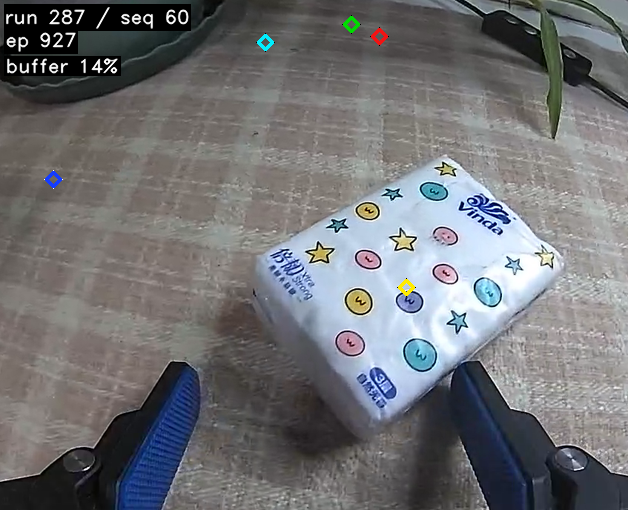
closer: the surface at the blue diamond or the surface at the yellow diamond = The surface at the yellow diamond.
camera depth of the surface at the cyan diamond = 225 millimeters.
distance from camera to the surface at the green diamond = 236 millimeters.
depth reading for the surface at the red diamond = 228 millimeters.
